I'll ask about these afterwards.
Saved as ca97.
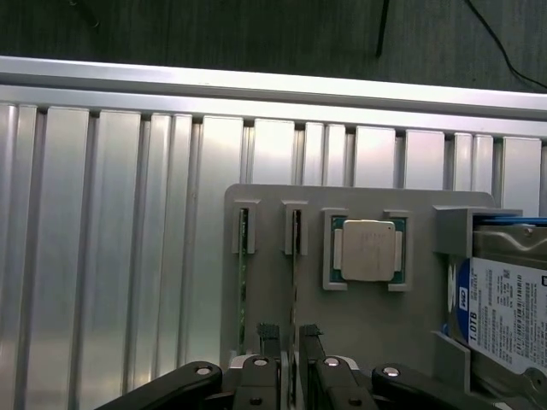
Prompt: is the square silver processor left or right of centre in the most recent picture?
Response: right

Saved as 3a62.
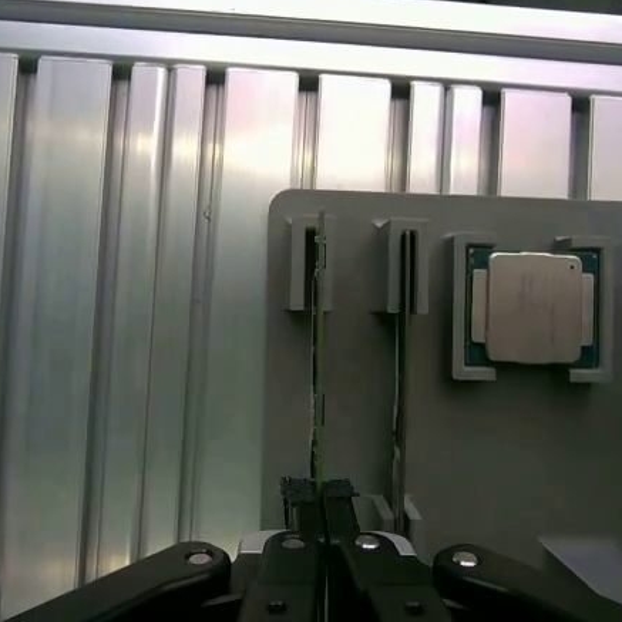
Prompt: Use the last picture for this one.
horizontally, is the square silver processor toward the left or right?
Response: right

